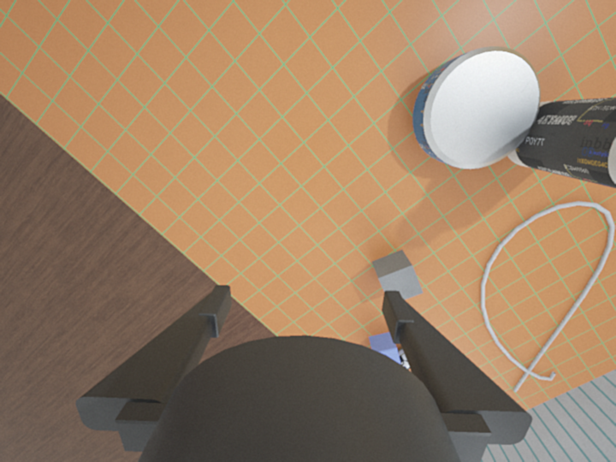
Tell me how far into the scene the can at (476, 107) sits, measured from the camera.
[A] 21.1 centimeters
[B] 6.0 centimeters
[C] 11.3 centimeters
A
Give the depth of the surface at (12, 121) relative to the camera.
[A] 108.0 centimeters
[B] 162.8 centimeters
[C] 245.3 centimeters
A
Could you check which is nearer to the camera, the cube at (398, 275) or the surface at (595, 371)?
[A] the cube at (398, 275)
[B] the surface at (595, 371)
A
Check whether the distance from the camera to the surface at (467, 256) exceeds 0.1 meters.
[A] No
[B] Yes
B
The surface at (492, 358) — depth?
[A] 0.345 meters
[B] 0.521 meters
A
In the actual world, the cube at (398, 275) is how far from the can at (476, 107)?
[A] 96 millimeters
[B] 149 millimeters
B
